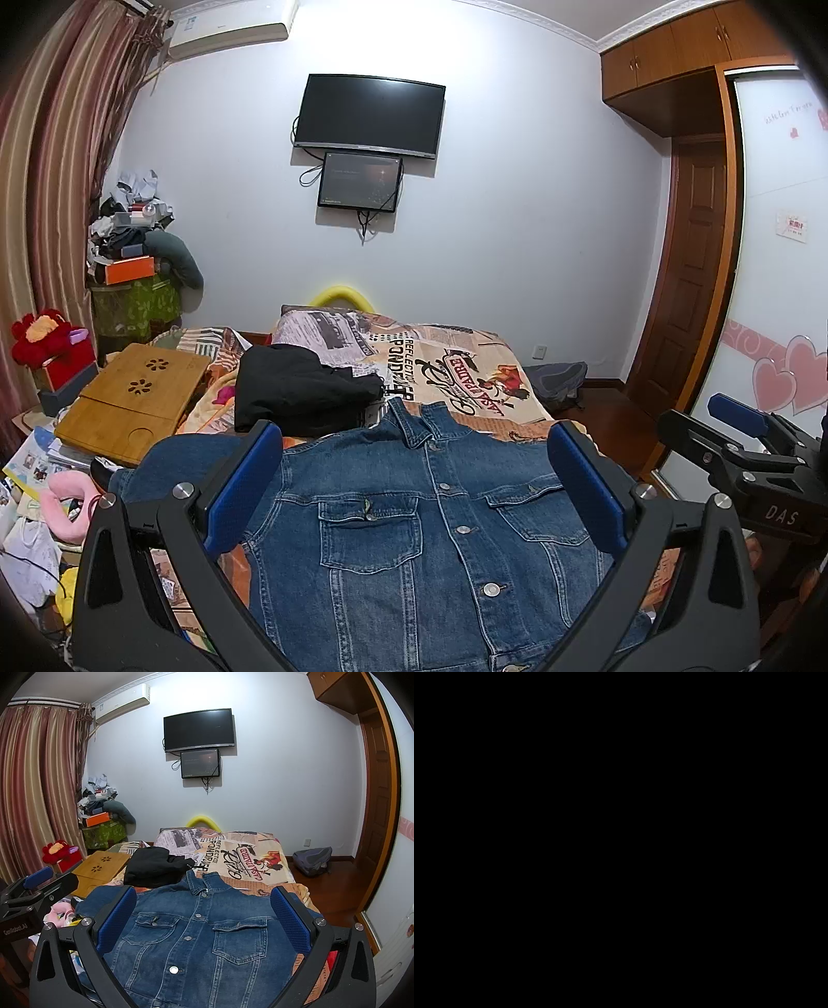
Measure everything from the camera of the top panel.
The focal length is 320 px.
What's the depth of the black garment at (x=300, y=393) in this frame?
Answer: Approximately 20.2 in
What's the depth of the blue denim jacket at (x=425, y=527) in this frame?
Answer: Approximately 13.1 in
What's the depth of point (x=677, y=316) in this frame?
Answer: Approximately 62.3 in
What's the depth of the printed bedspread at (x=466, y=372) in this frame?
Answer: Approximately 36.0 in
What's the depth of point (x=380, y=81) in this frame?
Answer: Approximately 49.8 in
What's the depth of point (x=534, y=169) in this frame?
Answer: Approximately 62.3 in
